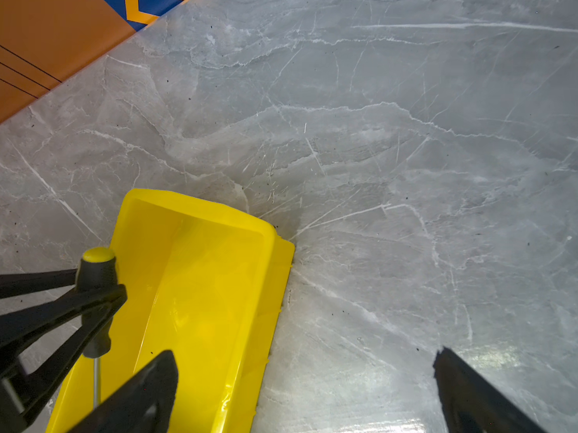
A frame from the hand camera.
Depth-wise, which is further back, the spot at pixel (137, 233) or the spot at pixel (372, 385)? Format: JSON Answer: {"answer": "spot at pixel (137, 233)"}
depth of the spot at pixel (322, 246)
Report lengths in centimetres. Format: JSON Answer: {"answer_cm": 26.9}
How far are the spot at pixel (322, 246) and the spot at pixel (414, 44) from each other? Report lengths in centimetres. Format: JSON Answer: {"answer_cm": 22.6}
Report the depth value at the spot at pixel (298, 431). Report lengths in centimetres. Format: JSON Answer: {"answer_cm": 24.5}
i need the depth for the spot at pixel (414, 44)
Report lengths in centimetres. Format: JSON Answer: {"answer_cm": 27.2}
